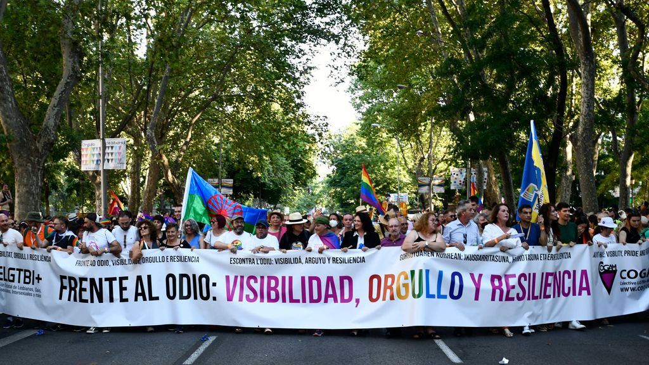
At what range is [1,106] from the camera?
16.1m

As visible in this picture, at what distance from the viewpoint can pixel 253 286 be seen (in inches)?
377

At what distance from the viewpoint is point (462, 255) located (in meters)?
9.17

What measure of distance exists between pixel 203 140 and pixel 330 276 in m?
33.4

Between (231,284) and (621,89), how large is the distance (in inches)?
618

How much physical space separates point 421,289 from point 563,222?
2349 mm

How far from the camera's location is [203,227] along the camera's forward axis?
43.8 ft

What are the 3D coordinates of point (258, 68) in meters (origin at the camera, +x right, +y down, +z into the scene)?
(-2.53, -4.41, 28.72)

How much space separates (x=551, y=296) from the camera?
9.52 metres

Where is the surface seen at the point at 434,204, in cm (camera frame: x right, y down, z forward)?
(1079, 221, 7306)

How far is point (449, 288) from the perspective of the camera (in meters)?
9.03

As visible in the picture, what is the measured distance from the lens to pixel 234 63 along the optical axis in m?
29.3

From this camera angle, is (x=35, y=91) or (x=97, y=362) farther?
(x=35, y=91)

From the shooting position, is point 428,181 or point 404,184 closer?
point 428,181

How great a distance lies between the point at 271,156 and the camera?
3528cm

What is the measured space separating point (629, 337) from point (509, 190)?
13.0 metres

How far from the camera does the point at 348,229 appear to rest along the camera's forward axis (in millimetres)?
12141

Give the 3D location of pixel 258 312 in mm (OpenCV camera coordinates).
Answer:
(-844, 1660, 9492)

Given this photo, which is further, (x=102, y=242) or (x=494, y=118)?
(x=494, y=118)

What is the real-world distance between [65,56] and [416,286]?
37.3 ft

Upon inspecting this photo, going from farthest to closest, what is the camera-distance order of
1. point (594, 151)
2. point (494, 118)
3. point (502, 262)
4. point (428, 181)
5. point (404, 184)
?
point (404, 184) > point (428, 181) > point (594, 151) > point (494, 118) > point (502, 262)

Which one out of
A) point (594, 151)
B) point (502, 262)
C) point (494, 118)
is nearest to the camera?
point (502, 262)

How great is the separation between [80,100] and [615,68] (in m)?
22.1
